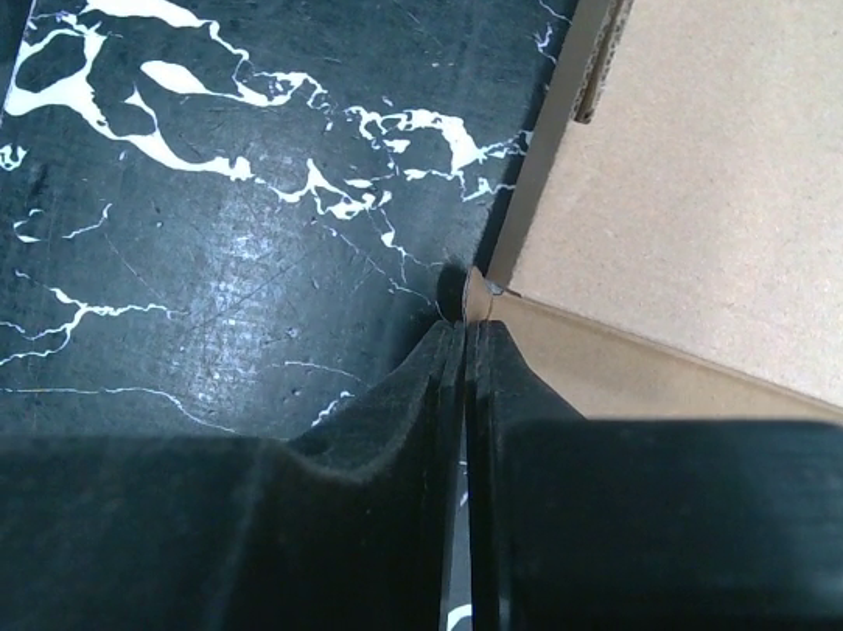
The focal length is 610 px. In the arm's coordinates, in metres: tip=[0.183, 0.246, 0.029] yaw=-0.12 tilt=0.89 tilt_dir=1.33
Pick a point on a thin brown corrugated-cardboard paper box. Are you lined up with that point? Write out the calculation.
Thin brown corrugated-cardboard paper box: pixel (769, 207)
Spot straight below the gripper: (461, 328)
Error right in the image ~ 0.082 m
Error up in the image ~ 0.033 m
Image right, in the arm's axes = (cos(yaw), sin(yaw)) = (cos(-0.12), sin(-0.12)) = (0.993, -0.120)
Image up, in the arm's axes = (-sin(yaw), cos(yaw)) = (0.120, 0.993)
Move = error right * image right + error up * image up = 0.082 * (0.993, -0.120) + 0.033 * (0.120, 0.993) = (0.085, 0.023) m
Goal = tip + move = (0.183, 0.246) + (0.085, 0.023) = (0.268, 0.269) m
Distance to move = sqrt(0.085**2 + 0.023**2) = 0.088 m
Lined up (within 0.02 m)? 0.088 >= 0.02, so no
